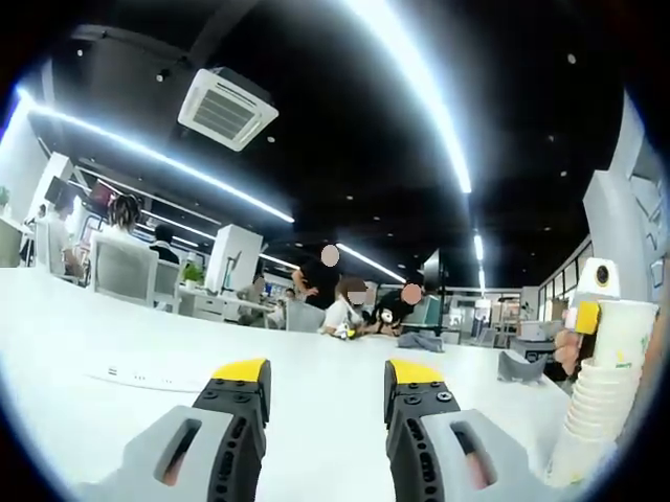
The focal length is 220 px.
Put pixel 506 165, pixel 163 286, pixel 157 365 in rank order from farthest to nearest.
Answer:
pixel 506 165
pixel 163 286
pixel 157 365

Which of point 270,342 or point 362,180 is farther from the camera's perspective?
point 362,180

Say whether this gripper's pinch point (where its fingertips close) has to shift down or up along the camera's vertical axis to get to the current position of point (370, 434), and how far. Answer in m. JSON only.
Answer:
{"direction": "down", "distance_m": 0.169}

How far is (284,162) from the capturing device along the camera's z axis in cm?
275.3

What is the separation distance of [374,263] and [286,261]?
89.52 inches

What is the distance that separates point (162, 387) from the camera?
7.56 inches

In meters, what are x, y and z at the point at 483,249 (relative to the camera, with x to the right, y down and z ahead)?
(3.262, -0.283, 3.965)

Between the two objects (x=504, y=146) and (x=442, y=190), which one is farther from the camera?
(x=442, y=190)

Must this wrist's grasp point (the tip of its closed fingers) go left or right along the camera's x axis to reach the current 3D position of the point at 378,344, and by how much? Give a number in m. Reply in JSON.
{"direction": "right", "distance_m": 0.258}

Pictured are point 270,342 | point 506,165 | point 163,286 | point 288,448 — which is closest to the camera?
point 288,448

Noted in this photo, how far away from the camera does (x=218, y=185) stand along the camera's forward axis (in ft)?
10.837

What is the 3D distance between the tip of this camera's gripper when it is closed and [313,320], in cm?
185.1

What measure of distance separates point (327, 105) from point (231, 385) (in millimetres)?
2314

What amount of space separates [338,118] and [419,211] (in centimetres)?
203.9

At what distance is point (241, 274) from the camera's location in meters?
5.469

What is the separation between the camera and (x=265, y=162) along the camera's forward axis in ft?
9.151

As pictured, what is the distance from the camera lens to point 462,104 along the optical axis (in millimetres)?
1359

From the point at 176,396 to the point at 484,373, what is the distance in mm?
813

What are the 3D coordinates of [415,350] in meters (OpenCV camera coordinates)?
(0.432, 0.457, 1.027)

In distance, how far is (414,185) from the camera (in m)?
2.752

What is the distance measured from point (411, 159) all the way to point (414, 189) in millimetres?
611

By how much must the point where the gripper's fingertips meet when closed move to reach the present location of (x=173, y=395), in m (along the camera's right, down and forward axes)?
(-0.195, 0.116, 0.061)

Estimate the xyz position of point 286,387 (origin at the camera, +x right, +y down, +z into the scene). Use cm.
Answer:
(-8.1, 22.3, 34.6)

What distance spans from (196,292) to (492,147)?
3.727 meters

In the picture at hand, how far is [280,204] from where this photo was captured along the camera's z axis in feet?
12.807

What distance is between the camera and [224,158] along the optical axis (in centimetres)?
272.9
